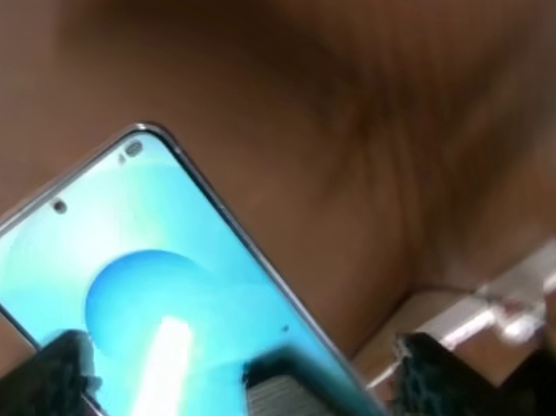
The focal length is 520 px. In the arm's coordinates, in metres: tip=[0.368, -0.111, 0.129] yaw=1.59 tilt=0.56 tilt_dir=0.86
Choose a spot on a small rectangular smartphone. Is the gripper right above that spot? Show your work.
Small rectangular smartphone: pixel (123, 259)
Where the gripper would land: (141, 154)
Error right in the picture ~ -0.011 m
Error up in the picture ~ -0.026 m
Picture right, in the arm's axes = (cos(yaw), sin(yaw)) = (cos(1.59), sin(1.59)) = (-0.019, 1.000)
Picture up, in the arm's axes = (-sin(yaw), cos(yaw)) = (-1.000, -0.019)
Move = error right * picture right + error up * picture up = -0.011 * (-0.019, 1.000) + (-0.026) * (-1.000, -0.019) = (0.026, -0.011) m
New position = tip + move = (0.368, -0.111) + (0.026, -0.011) = (0.394, -0.122) m
Distance to move = sqrt(0.026**2 + (-0.011)**2) = 0.028 m
Lined up (within 0.02 m)? 0.028 >= 0.02, so no
